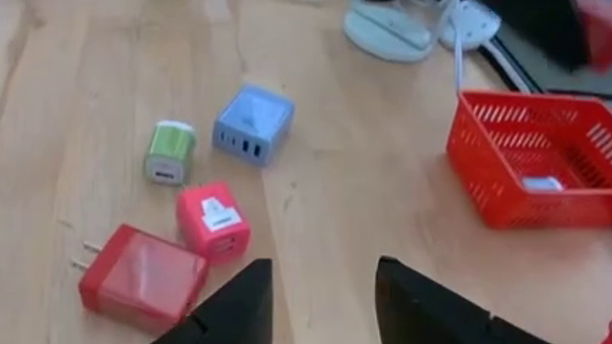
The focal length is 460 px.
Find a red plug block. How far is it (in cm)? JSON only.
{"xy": [215, 229], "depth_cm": 25.7}
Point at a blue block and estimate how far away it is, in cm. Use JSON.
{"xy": [253, 124], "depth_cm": 33.1}
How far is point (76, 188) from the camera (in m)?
0.29
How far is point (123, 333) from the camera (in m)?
0.24
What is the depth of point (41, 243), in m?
0.26
